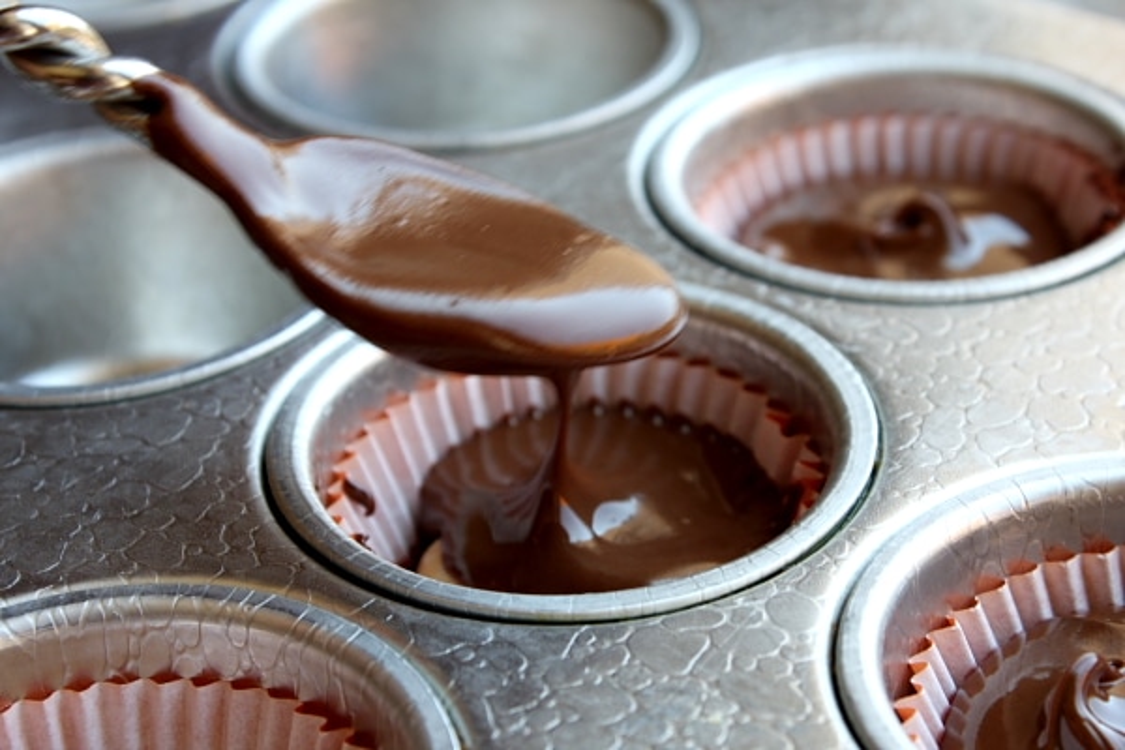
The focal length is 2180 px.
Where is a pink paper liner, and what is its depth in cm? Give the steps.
Location: (501, 398)
Edge pixels: (336, 465), (786, 409)
Span in pixels = sqrt((786 - 336)^2 + (465 - 409)^2) = 453 px
Physical span ≈ 5.8 cm
Depth = focal length * physical span / span in pixels = 2180 * 5.8 / 453 = 27.9 cm
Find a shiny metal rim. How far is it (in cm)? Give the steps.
Location: (585, 608)
Edge pixels: (282, 512), (878, 450)
Span in pixels = sqrt((878 - 282)^2 + (512 - 450)^2) = 599 px
Physical span ≈ 6.9 cm
Depth = focal length * physical span / span in pixels = 2180 * 6.9 / 599 = 25.1 cm
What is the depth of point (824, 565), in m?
0.238
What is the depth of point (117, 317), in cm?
33.5
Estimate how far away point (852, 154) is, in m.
0.329
